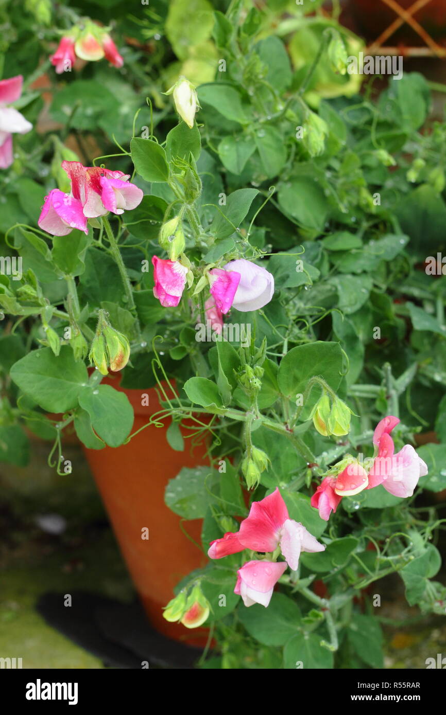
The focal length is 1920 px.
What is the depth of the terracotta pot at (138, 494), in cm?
97.4
